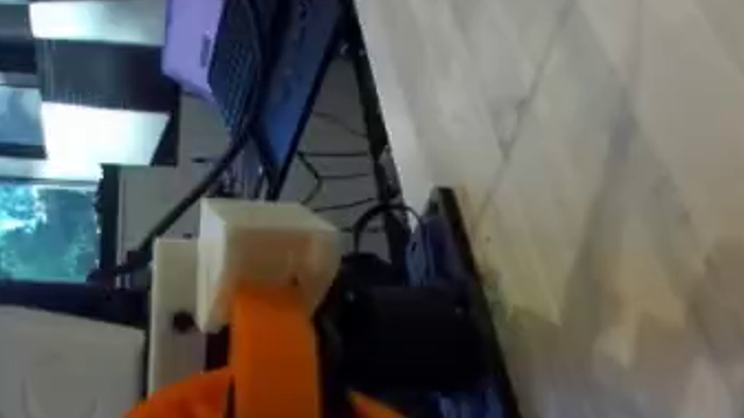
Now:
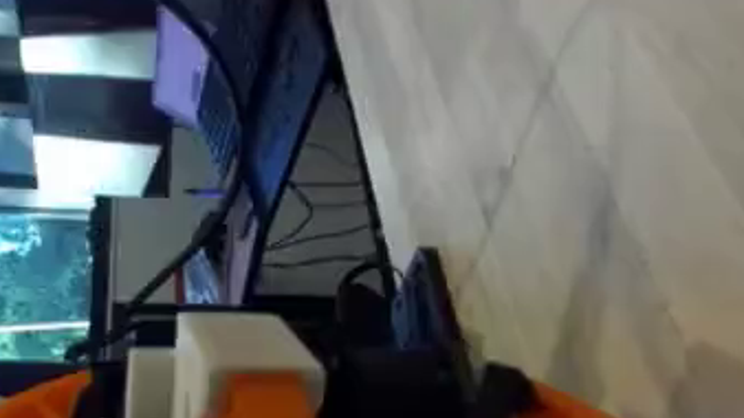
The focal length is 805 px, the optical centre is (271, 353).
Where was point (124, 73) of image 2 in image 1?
[133, 39]
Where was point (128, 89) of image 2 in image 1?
[137, 56]
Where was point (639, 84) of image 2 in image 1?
out of view
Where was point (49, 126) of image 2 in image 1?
[57, 94]
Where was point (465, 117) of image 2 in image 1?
[483, 51]
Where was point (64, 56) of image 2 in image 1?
[73, 21]
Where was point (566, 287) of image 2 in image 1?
[585, 208]
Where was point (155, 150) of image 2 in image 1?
[163, 118]
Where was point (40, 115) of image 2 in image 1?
[48, 82]
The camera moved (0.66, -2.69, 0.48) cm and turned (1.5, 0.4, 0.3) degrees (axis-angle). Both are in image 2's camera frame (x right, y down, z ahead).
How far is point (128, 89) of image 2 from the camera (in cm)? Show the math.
Match in image 1: (137, 56)
Lens distortion: small
Corrected for the turn = (137, 56) rotated by (-1.5, -0.4, -0.3) degrees = (131, 80)
Parallax in y = 80 - 89 = -9 px, too small to triangulate
Estimated depth ≈ 215.9 cm
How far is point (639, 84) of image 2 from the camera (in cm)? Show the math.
Match in image 1: out of view, so can't triangulate
Estimated depth ≈ 31.2 cm
